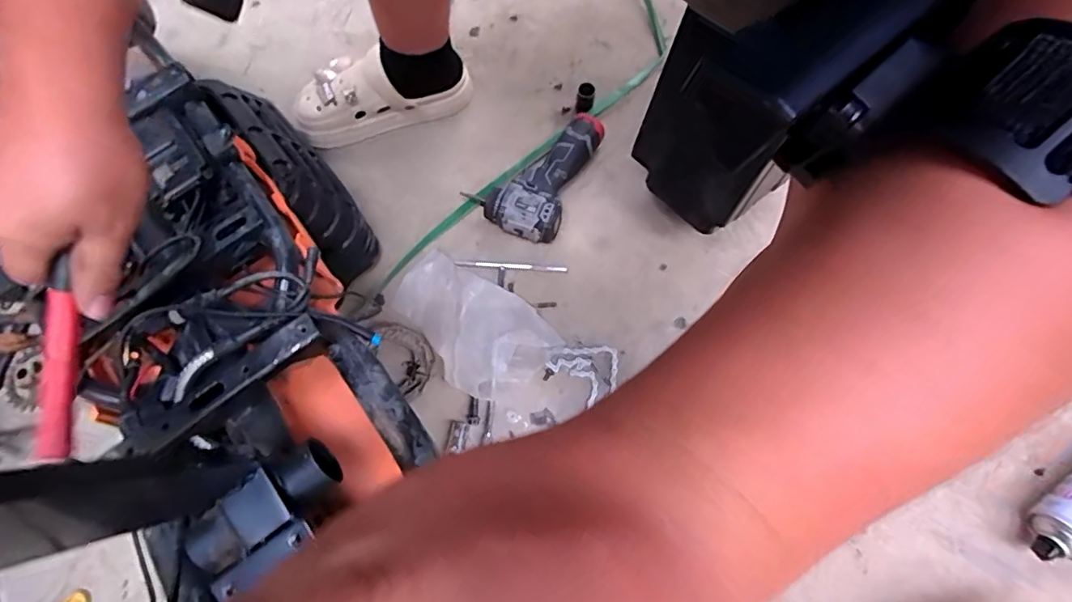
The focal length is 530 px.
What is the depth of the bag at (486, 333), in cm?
71.0
